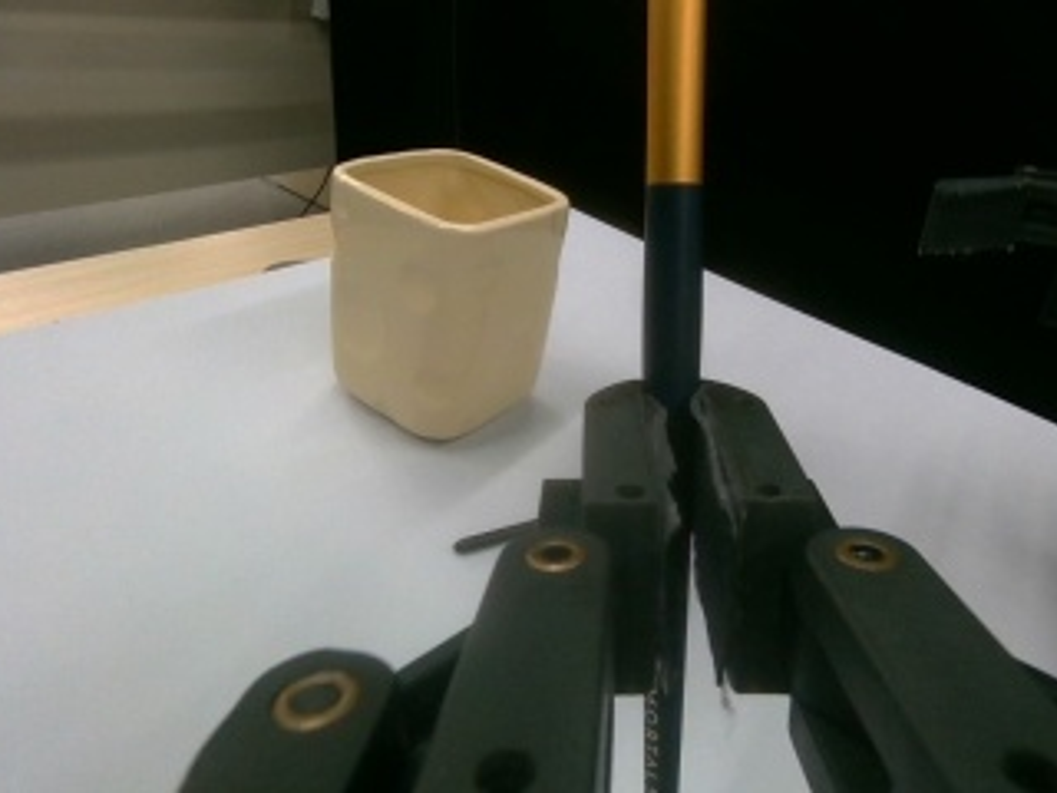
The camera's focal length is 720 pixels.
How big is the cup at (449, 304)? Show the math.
Actual span ≈ 13.9 cm
Endpoints: (449, 150), (449, 437)
Span in pixels = 437 - 150 = 287 px
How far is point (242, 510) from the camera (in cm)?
27.8
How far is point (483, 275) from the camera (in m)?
0.288
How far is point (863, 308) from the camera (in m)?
0.913
